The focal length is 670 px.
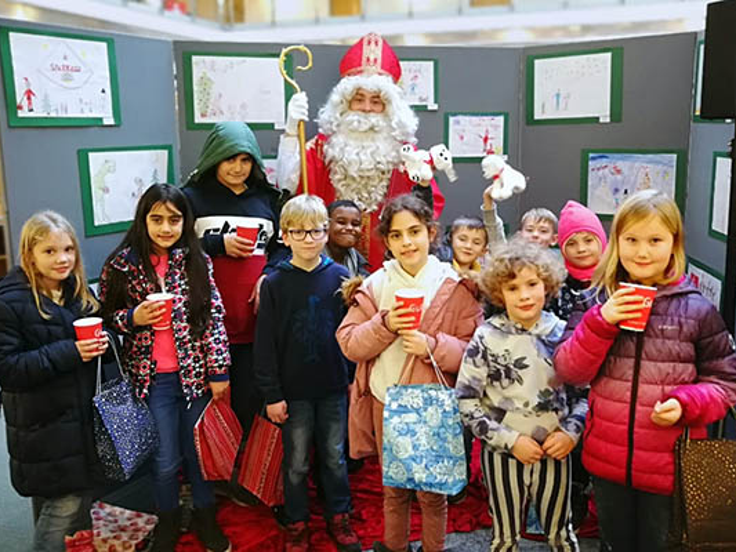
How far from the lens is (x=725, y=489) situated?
2233 mm

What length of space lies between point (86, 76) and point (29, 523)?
241 centimetres

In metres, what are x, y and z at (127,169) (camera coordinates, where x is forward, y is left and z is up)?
(3.89, 1.40, 0.62)

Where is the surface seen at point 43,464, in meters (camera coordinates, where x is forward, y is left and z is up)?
(2.77, 1.34, -0.78)

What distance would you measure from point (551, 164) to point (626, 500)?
2825 millimetres

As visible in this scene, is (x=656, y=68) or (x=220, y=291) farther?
(x=656, y=68)

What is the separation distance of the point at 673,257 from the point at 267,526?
7.58ft

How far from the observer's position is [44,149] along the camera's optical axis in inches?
135

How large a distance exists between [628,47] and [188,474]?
3640 mm

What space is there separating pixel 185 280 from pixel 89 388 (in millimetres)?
612

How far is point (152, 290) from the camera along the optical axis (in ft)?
9.74

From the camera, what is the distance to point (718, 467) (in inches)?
87.4

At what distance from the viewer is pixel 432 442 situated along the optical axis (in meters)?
2.54

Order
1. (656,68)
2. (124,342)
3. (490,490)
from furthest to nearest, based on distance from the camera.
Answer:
(656,68), (124,342), (490,490)

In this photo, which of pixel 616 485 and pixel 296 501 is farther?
pixel 296 501

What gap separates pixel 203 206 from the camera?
3474 mm

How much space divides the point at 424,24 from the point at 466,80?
25.9ft

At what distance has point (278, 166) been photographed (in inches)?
163

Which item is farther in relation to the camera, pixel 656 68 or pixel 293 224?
pixel 656 68

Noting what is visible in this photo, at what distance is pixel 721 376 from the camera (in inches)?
86.8

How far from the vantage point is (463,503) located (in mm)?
3540

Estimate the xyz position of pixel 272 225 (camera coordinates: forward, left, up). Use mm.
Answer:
(3579, 509, 269)

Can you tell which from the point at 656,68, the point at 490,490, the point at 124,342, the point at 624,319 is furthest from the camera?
the point at 656,68
